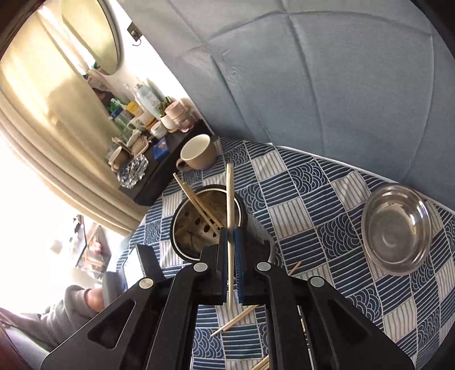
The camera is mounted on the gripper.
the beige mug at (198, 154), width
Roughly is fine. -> 0.13 m.
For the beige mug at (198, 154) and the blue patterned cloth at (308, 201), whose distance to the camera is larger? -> The beige mug.
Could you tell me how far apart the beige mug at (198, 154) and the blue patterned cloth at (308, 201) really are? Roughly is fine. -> 0.30 m.
